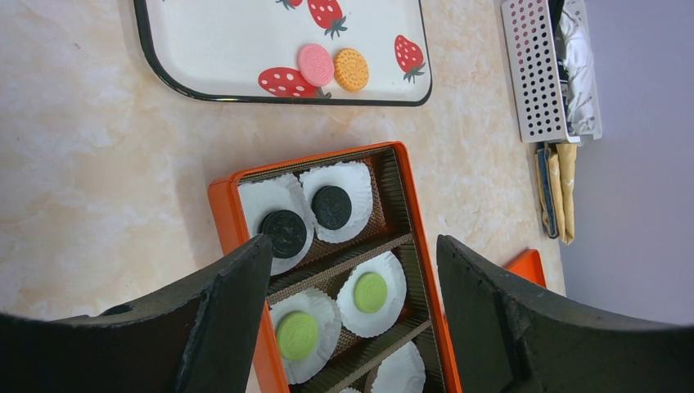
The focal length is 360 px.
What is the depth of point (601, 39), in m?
0.72
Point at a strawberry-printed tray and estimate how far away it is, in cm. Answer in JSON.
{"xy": [223, 45], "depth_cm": 32.3}
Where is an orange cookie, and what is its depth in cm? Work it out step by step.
Position in the image: (350, 61)
Endpoints: (350, 48), (352, 90)
Size in pixels = √((352 - 350)² + (90 - 48)²) = 42 px
Actual size ≈ 5.0 cm
Depth = focal length · actual size / size in pixels = 360 · 5.0 / 42 = 42.9 cm
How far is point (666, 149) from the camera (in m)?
0.67
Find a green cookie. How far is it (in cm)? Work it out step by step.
Position in the image: (369, 294)
Endpoints: (370, 273), (370, 313)
Size in pixels = 313 - 273 = 40 px
Actual size ≈ 4.4 cm
Depth = focal length · actual size / size in pixels = 360 · 4.4 / 40 = 39.6 cm
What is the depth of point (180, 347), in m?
0.07
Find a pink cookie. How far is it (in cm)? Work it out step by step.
Position in the image: (317, 67)
Endpoints: (316, 44), (316, 86)
Size in pixels = 86 - 44 = 42 px
Actual size ≈ 4.7 cm
Depth = focal length · actual size / size in pixels = 360 · 4.7 / 42 = 40.3 cm
